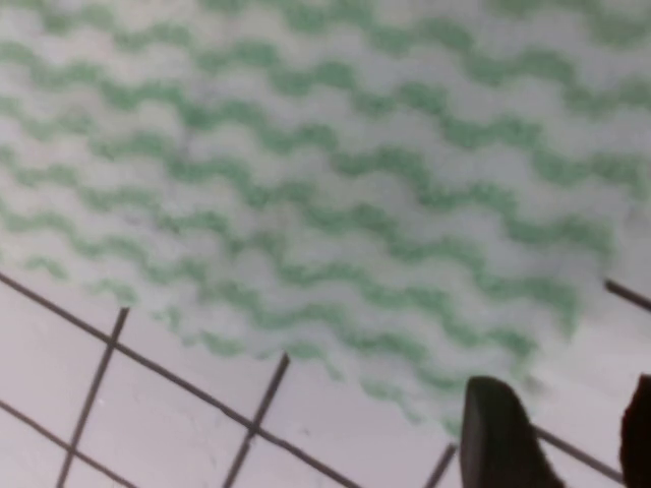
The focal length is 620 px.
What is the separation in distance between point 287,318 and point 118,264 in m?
0.050

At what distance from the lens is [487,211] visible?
146mm

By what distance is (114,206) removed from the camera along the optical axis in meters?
0.170

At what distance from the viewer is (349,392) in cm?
16.2

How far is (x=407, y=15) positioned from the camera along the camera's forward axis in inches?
5.61

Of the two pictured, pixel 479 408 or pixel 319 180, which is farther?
pixel 319 180

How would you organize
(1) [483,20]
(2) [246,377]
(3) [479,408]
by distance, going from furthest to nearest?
(2) [246,377]
(1) [483,20]
(3) [479,408]

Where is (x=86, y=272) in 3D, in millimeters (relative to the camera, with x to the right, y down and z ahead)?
(-67, 4, 176)

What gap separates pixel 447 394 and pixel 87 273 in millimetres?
104

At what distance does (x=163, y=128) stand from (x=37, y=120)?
0.125 feet

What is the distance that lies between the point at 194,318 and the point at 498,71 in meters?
0.100

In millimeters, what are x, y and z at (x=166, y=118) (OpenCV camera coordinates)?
(-41, -36, 162)

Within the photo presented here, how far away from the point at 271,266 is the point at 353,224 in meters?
0.025

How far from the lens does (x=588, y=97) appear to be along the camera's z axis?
5.36 inches

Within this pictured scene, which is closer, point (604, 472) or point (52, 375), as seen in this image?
point (604, 472)

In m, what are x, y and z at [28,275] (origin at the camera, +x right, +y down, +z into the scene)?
(-0.086, 0.005, 0.181)

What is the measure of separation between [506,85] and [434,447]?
91 mm

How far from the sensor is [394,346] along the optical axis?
157 millimetres

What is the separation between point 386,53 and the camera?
145 mm

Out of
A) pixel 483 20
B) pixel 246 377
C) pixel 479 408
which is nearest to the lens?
pixel 479 408

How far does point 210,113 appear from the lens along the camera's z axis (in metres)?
0.159

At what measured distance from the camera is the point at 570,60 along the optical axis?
136 mm

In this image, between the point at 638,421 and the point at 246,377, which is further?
the point at 246,377
